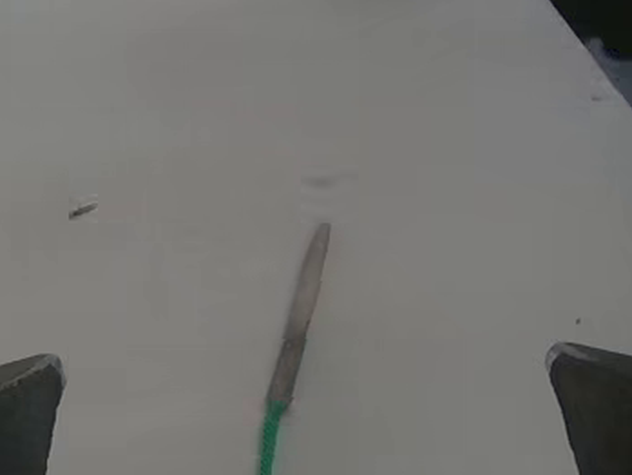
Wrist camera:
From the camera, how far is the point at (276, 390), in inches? Roughly 5.6 in
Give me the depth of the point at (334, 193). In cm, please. Roughly 18.5 cm
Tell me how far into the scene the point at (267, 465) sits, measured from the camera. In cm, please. Roughly 13.0 cm
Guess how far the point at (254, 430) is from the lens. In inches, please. Roughly 5.3 in
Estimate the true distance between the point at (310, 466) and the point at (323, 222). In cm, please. Roughly 6.5 cm
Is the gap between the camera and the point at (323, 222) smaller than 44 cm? Yes
